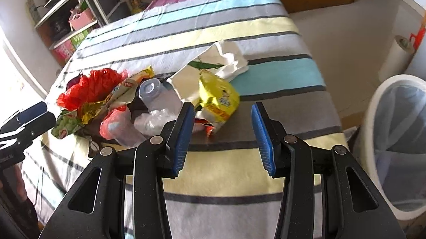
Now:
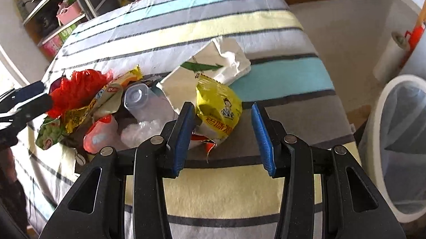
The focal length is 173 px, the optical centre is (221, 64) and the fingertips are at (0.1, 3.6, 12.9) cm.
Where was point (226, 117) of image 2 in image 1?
[223, 104]
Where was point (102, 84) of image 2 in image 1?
[117, 82]
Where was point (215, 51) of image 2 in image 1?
[217, 53]
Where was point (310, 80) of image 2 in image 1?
[302, 77]
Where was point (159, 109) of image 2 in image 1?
[169, 100]
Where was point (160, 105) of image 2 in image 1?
[169, 96]
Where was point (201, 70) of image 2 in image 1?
[205, 68]
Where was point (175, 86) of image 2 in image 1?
[182, 80]
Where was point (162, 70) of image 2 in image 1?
[171, 70]
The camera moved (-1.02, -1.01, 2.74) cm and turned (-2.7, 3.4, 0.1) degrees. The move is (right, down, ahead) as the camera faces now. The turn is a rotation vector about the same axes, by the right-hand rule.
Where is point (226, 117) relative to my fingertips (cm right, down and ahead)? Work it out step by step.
Match in image 1: (223, 104)
Lens distortion: small
Without the rotation = (223, 104) rotated by (2.7, -3.4, -0.1) degrees = (213, 96)
Shift in y = 96 - 117 = -21 px
Pixels from centre = 96 - 64 = 32 px
Depth = (focal length * move down - pixels from centre * move ahead) / shift = (173 * (-1.01) - 32 * 2.74) / (-21) = (-174.73 - 87.68) / (-21) = -262.41 / (-21) = 12.5 cm
Right of the camera ≈ 0.4 cm
Down from the camera ≈ 4.0 cm
Offset = (right, down, depth) - fingertips = (0.4, 4.0, 12.5) - (0.1, 3.6, 12.9) = (0.3, 0.4, -0.4) cm
Between the fingers? yes
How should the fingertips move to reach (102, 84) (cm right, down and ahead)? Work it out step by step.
Match in image 1: (117, 82)
Lens distortion: too large to triangulate
Depth by eye ≈ 17.8 cm
Right of the camera ≈ -14.9 cm
Down from the camera ≈ 2.5 cm
Offset = (right, down, depth) - fingertips = (-14.9, 2.5, 17.8) - (0.1, 3.6, 12.9) = (-15.0, -1.1, 4.9) cm
Between the fingers? no
